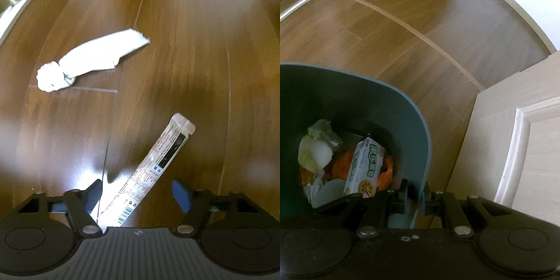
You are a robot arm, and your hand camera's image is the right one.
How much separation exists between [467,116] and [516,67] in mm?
444

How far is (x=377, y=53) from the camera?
41.5cm

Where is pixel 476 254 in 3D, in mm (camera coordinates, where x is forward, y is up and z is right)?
(37, -35, 18)

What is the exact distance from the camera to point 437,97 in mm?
445

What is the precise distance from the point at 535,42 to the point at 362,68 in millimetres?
1256

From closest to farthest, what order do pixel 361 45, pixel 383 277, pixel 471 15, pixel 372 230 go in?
1. pixel 383 277
2. pixel 372 230
3. pixel 361 45
4. pixel 471 15

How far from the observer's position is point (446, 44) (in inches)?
19.43

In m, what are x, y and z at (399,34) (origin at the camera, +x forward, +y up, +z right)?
(0.451, 0.364, -0.070)

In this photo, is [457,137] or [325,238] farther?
[457,137]

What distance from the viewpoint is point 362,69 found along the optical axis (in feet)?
1.292

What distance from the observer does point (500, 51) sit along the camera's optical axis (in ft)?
1.926

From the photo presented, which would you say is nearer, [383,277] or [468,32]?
[383,277]

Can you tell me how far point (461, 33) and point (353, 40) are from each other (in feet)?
1.394

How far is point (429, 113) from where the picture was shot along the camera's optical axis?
0.429 meters

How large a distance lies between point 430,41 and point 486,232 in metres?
0.574

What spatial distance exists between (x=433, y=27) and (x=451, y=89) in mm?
287

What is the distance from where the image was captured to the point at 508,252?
3.4 centimetres

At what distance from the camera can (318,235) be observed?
0.132 feet

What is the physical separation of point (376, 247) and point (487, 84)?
0.594 meters

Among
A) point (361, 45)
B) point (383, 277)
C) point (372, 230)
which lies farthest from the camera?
point (361, 45)

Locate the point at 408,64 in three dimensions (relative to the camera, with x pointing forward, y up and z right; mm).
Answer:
(435, 227, -33)

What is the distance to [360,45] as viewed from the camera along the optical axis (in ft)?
1.328
